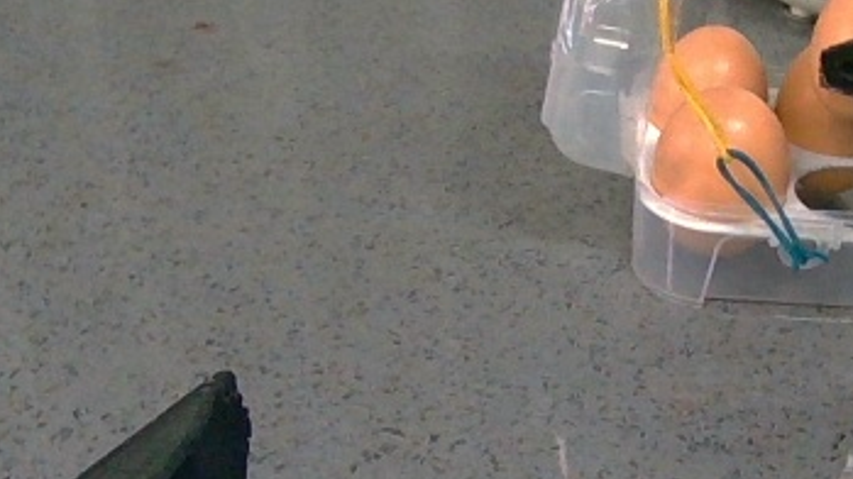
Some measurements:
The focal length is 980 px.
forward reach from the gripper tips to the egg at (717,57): 0.233 m
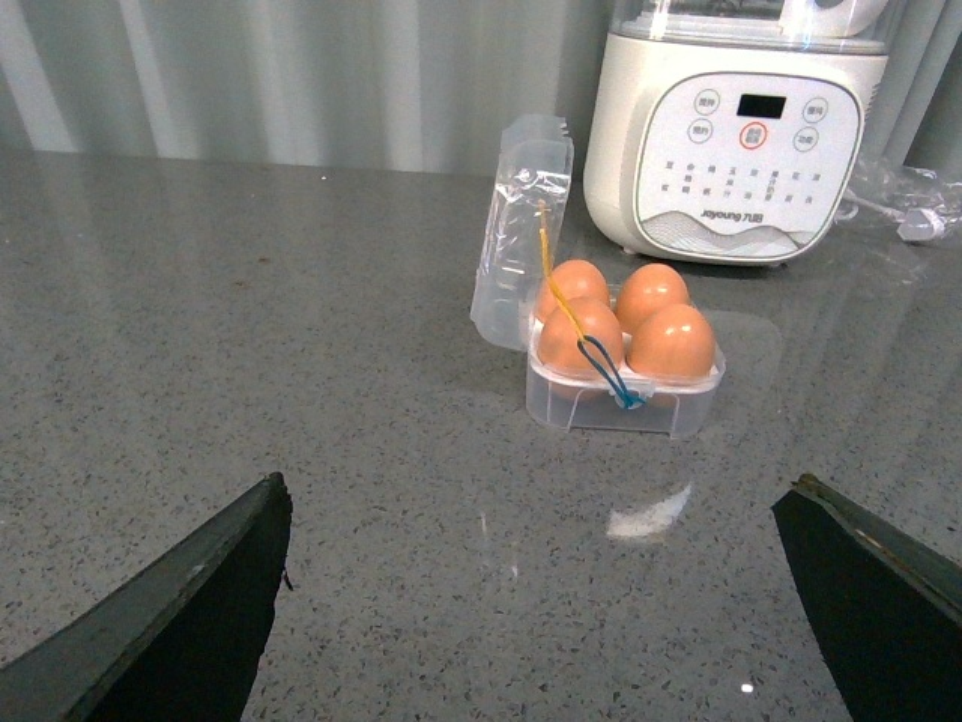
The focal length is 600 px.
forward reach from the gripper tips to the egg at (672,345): 0.179 m
